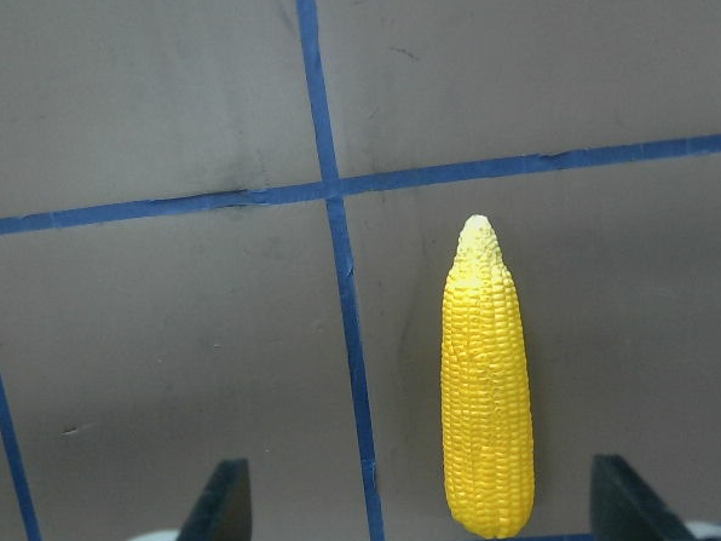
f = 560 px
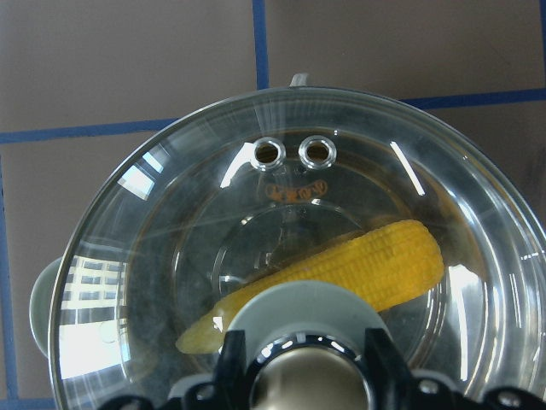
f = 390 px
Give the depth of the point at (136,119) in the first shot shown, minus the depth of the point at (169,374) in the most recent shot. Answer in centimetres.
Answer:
8.8 cm.
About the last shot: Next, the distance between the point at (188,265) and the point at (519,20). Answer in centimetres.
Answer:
Approximately 33.0 cm.
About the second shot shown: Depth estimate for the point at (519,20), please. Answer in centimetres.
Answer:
Approximately 32.4 cm.
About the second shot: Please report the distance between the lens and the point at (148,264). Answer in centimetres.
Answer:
Approximately 24.8 cm.
